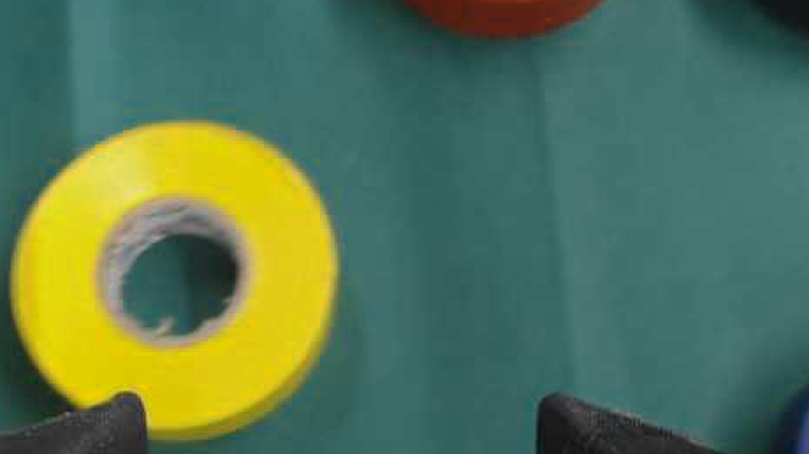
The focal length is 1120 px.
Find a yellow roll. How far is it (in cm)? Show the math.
Position in the image: (162, 180)
Edges: (30, 214), (324, 337)
Span in pixels = √((324 − 30)² + (337 − 214)²) = 319 px
Real span ≈ 7.4 cm
Depth = focal length × real span ÷ span in pixels = 1120 × 7.4 ÷ 319 = 26.0 cm
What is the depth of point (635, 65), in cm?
28.6
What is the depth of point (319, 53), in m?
0.288
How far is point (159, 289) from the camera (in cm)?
27.3
